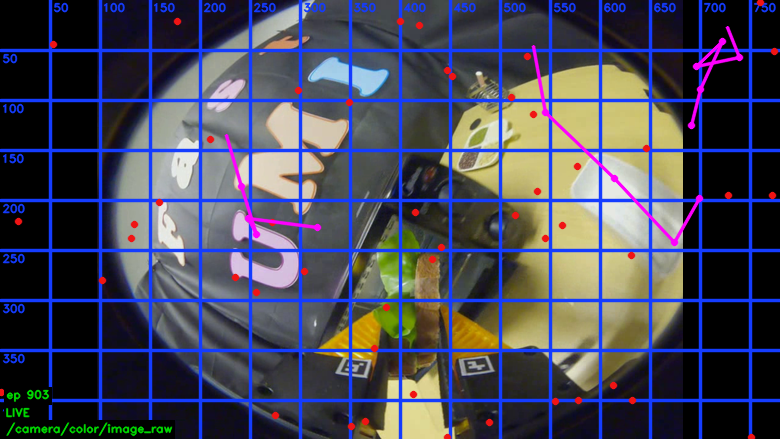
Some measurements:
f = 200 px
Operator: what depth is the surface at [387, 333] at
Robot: approx. 9.3cm
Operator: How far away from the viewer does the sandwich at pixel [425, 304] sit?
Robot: approx. 10.2cm
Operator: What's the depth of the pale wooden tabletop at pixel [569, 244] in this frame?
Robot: approx. 15.3cm
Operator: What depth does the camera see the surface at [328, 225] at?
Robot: approx. 62.9cm
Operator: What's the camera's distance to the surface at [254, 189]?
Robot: approx. 55.8cm
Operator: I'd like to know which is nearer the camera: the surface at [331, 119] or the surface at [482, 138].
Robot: the surface at [482, 138]
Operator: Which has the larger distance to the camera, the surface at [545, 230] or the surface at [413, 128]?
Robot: the surface at [413, 128]
